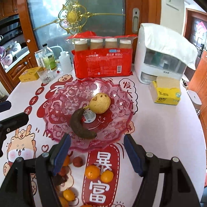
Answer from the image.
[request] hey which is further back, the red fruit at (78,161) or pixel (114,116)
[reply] pixel (114,116)
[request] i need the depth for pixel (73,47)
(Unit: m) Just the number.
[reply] 0.366
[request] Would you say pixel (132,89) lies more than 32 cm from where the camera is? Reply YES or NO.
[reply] YES
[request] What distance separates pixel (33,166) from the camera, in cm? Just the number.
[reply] 5.3
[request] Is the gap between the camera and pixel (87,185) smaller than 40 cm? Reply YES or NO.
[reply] YES
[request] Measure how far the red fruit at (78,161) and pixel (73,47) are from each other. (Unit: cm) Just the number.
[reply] 43.4
